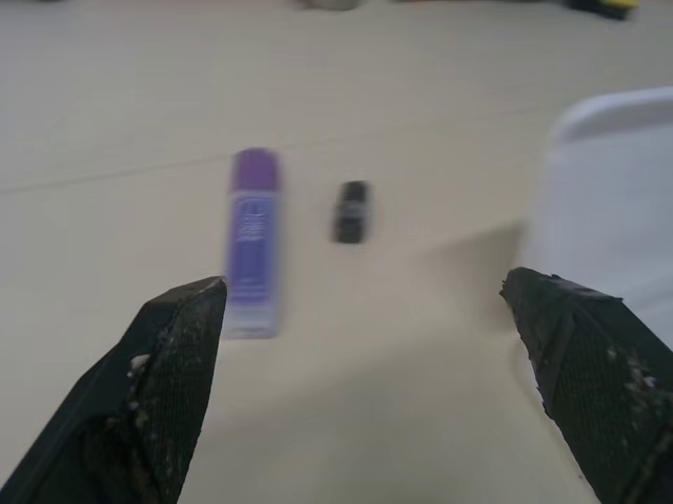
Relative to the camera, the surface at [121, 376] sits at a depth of 2.4 in.
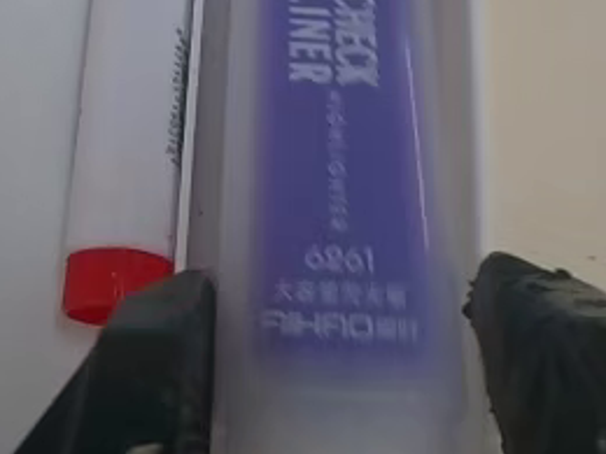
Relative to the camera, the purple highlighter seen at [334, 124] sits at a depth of 4.1 in.
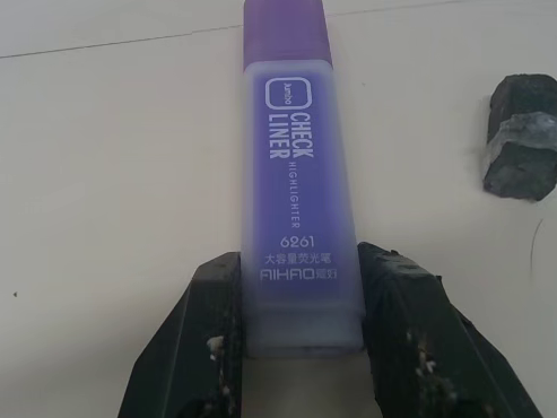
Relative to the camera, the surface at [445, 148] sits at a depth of 5.0 in.
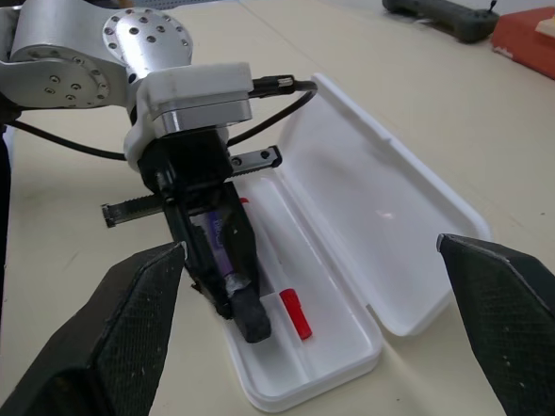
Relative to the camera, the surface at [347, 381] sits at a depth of 8.6 in.
